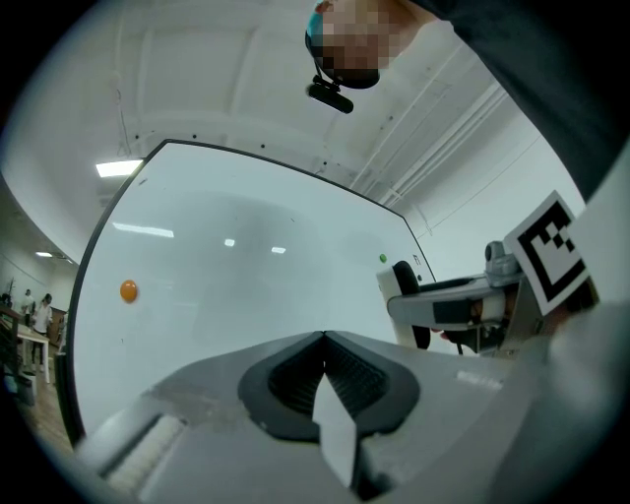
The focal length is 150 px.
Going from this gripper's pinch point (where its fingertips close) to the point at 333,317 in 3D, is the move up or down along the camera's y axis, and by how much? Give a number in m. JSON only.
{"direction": "down", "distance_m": 0.072}

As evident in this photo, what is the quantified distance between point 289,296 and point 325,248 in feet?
0.519

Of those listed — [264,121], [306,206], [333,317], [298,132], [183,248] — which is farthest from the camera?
[298,132]

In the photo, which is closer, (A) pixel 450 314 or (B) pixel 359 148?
(A) pixel 450 314

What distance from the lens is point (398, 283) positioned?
0.146 metres

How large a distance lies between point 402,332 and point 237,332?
0.219 metres

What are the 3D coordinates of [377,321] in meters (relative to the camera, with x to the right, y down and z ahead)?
(0.147, 0.166, 0.337)

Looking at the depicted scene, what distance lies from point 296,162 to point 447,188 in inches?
96.60

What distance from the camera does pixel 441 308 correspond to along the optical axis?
0.098 meters

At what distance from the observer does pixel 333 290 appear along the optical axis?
317 mm

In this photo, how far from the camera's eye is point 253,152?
1.974 metres

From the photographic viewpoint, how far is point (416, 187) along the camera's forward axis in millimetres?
2173

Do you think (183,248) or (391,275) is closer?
(391,275)

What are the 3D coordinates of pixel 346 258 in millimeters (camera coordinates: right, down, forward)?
(77, 9, 392)

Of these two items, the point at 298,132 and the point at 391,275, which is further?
the point at 298,132

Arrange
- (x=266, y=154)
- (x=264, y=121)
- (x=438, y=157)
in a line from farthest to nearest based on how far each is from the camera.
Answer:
(x=266, y=154) → (x=264, y=121) → (x=438, y=157)

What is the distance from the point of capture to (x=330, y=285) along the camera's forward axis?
32.0 cm

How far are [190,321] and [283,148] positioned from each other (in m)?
2.607

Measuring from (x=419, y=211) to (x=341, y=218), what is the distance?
240.7cm

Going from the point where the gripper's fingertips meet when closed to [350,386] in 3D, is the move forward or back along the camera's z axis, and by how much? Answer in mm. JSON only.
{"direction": "back", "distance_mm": 39}

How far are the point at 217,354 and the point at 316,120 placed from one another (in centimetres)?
263.9

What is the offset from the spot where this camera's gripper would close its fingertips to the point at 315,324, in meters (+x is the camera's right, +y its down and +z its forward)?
(-0.013, 0.075, 0.149)

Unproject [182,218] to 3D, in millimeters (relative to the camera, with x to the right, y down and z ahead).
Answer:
(-257, -70, 219)

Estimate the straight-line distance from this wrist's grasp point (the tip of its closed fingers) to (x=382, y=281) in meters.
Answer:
0.083

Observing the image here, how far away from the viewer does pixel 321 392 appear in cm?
19.5

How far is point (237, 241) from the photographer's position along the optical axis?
260mm

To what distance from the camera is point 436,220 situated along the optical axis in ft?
6.279
